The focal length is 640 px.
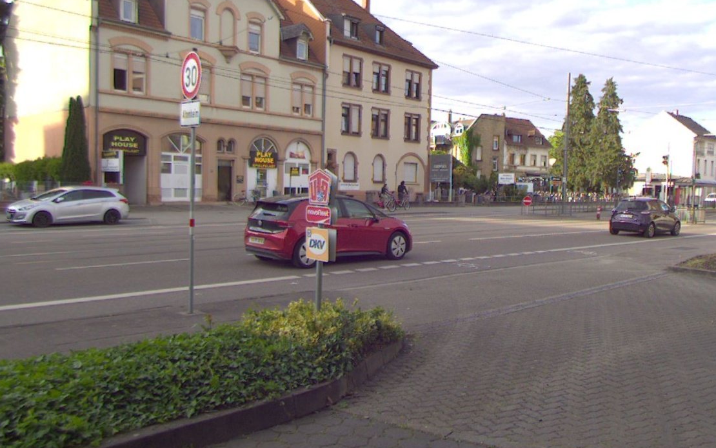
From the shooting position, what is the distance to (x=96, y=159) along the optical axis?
33974 millimetres

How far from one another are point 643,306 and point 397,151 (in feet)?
139

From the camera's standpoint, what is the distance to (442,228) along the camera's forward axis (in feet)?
79.1

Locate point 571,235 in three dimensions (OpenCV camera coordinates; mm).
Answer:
(7738, 385, 22563)

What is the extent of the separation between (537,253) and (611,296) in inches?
275

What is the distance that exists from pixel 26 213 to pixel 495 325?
21766mm

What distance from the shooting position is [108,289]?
34.8 ft

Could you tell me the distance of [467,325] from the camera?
7.94 metres

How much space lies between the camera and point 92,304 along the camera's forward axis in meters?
9.45

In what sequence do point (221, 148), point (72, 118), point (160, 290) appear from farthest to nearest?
point (221, 148), point (72, 118), point (160, 290)

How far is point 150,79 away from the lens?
35.8 meters

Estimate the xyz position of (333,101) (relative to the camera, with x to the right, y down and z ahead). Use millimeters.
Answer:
(-1740, -8388, 45501)

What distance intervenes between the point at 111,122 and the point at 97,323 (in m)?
29.2

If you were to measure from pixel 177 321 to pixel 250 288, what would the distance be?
3063 mm

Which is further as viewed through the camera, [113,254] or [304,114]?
[304,114]

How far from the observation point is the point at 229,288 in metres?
10.7

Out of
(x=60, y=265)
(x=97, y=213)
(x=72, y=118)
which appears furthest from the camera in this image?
(x=72, y=118)

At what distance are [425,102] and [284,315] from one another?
48.6 metres

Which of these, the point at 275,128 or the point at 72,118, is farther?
the point at 275,128

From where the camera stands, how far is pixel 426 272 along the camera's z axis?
13178 mm

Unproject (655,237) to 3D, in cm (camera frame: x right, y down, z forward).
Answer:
(1113, 47, 2299)

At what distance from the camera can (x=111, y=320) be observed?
25.9 feet

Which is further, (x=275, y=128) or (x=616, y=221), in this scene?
(x=275, y=128)
